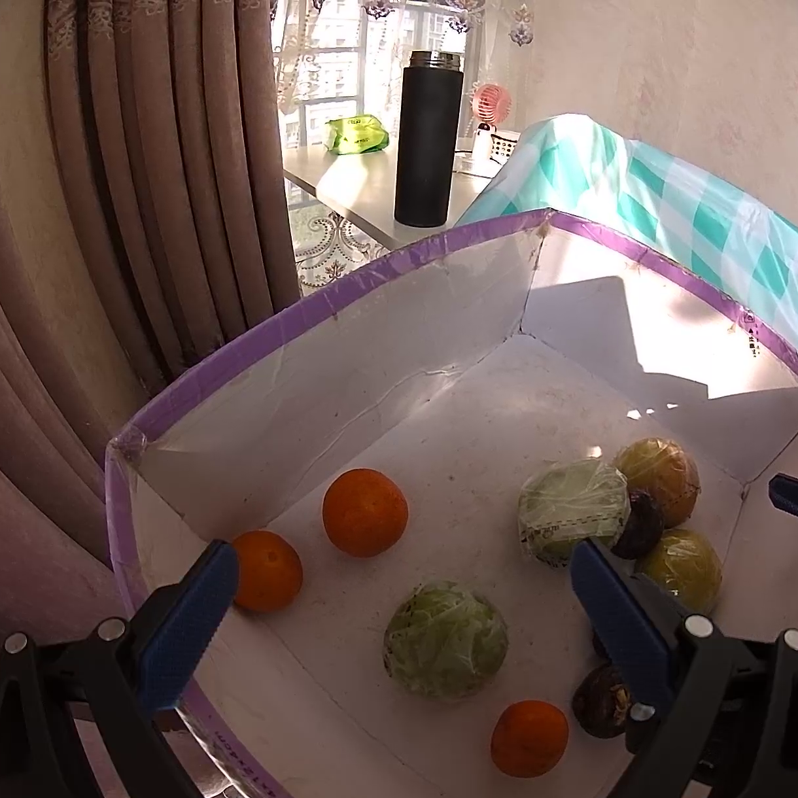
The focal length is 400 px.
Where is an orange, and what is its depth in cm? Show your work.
Location: (363, 506)
Opposite edges: (335, 480), (391, 546)
Size in the image = √((391 − 335)² + (546 − 480)²) = 87 px
True size ≈ 4.4 cm
Depth = focal length × true size / size in the image = 400 × 4.4 / 87 = 20.2 cm
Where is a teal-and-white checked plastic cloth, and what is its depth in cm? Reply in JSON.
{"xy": [570, 163], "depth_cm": 26.9}
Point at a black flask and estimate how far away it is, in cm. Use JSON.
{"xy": [428, 154], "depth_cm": 36.8}
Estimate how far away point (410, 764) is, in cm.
14.4
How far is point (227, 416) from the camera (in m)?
0.159
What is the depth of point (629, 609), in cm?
7.2
